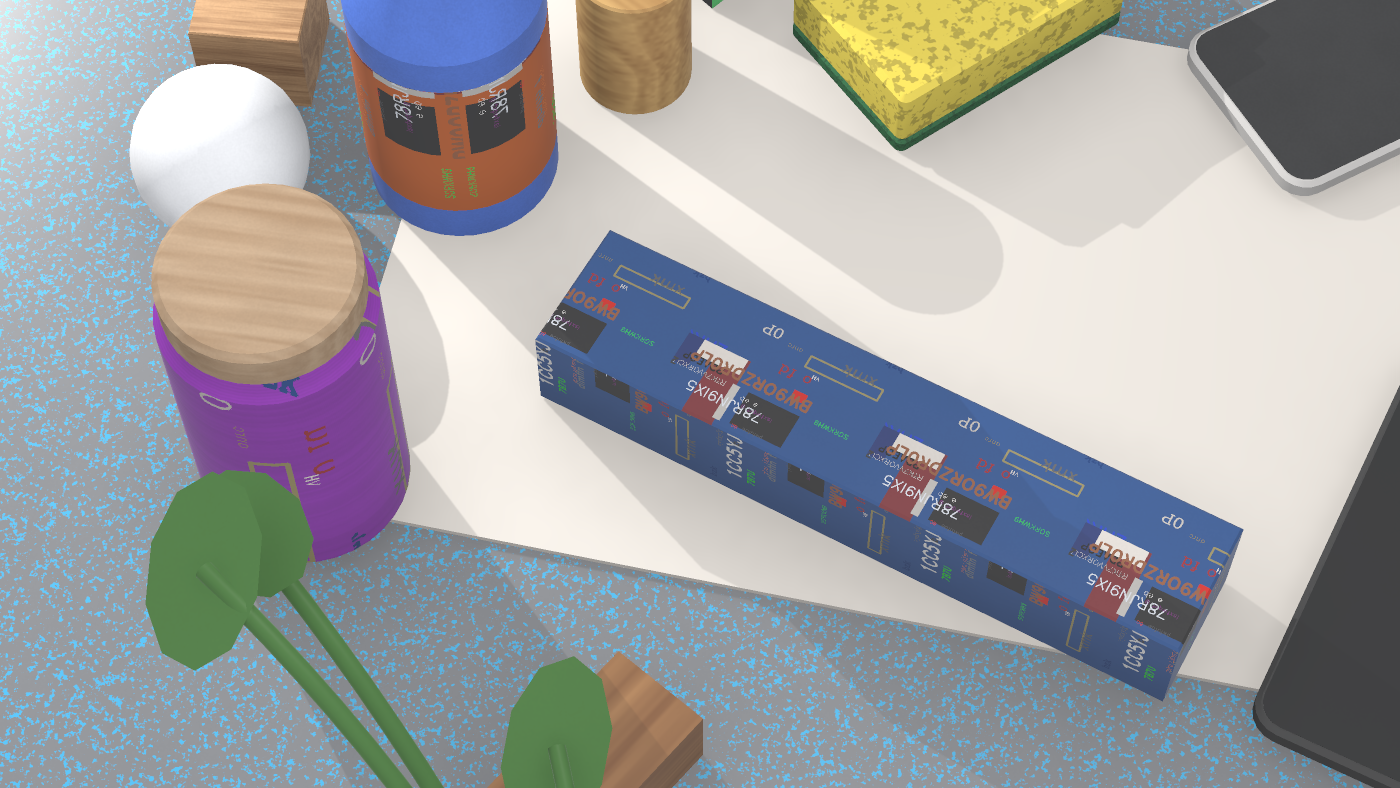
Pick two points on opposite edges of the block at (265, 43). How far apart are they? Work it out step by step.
Physical size ~ 4.7 cm
Edge pixels: (189, 27), (321, 55)
Size in pixels = sqrt((321 - 189)**2 + (55 - 27)**2) = 135 px
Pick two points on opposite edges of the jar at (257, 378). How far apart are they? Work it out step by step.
Physical size ~ 6.1 cm
Edge pixels: (176, 399), (389, 346)
Size in pixels = sqrt((389 - 176)**2 + (399 - 346)**2) = 219 px
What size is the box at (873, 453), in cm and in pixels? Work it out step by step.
Physical size ~ 21.6 cm
Edge pixels: (562, 300), (1206, 617)
Size in pixels = sqrt((1206 - 562)**2 + (617 - 300)**2) = 718 px
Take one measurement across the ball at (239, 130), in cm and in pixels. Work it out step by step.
Physical size ~ 5.5 cm
Edge pixels: (130, 162), (299, 113)
Size in pixels = sqrt((299 - 130)**2 + (162 - 113)**2) = 176 px
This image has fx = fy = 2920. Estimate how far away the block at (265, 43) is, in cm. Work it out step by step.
Distance from the camera = focal length * physical size / size in pixels = 2920 * 4.7 / 135 = 101.7 cm
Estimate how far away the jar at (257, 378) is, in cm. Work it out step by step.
Distance from the camera = focal length * physical size / size in pixels = 2920 * 6.1 / 219 = 81.3 cm
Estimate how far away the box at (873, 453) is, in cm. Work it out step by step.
Distance from the camera = focal length * physical size / size in pixels = 2920 * 21.6 / 718 = 87.8 cm
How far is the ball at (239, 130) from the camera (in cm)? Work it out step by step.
Distance from the camera = focal length * physical size / size in pixels = 2920 * 5.5 / 176 = 91.2 cm
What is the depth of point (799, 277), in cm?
94.0
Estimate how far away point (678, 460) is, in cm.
90.4
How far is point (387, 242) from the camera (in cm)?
94.9
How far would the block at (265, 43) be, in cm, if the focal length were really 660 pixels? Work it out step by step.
Distance from the camera = focal length * physical size / size in pixels = 660 * 4.7 / 135 = 23.0 cm
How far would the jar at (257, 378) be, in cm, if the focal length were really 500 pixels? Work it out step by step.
Distance from the camera = focal length * physical size / size in pixels = 500 * 6.1 / 219 = 13.9 cm
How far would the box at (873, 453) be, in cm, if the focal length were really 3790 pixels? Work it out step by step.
Distance from the camera = focal length * physical size / size in pixels = 3790 * 21.6 / 718 = 114.0 cm
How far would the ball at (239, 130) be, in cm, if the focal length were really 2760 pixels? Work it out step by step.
Distance from the camera = focal length * physical size / size in pixels = 2760 * 5.5 / 176 = 86.2 cm
